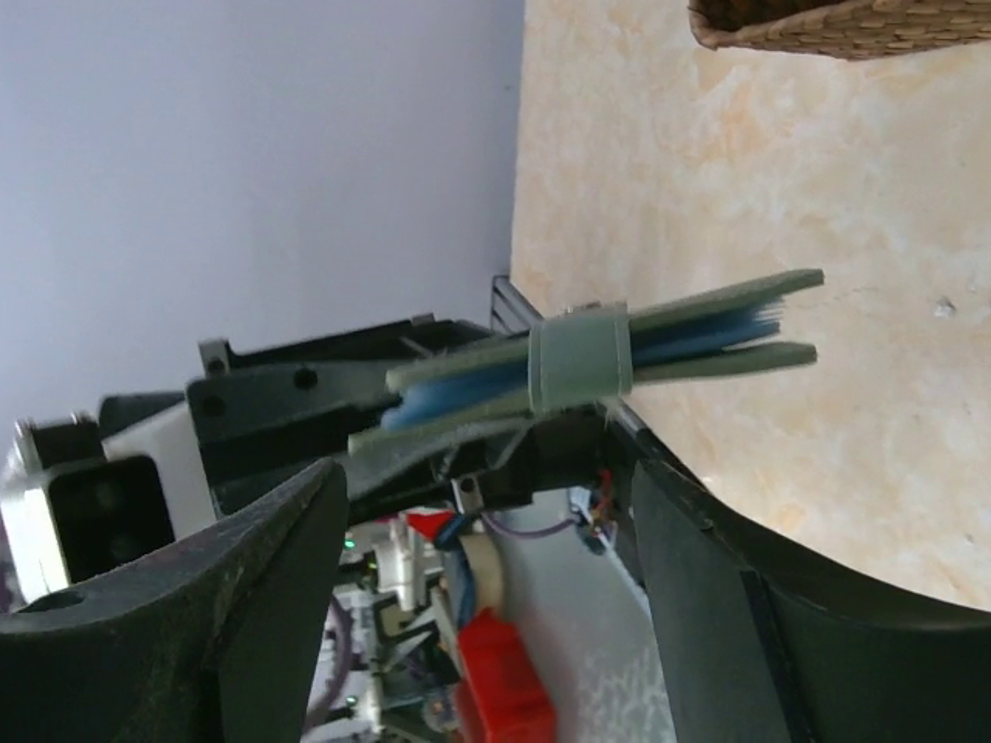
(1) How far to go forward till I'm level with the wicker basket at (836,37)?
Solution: The wicker basket at (836,37): 15.5 cm.
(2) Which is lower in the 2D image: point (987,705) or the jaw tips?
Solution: In the 2D image, point (987,705) appears lower than the jaw tips.
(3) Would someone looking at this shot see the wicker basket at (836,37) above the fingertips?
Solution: Yes.
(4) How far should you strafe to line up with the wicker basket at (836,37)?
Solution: I'd say 11.6 cm right.
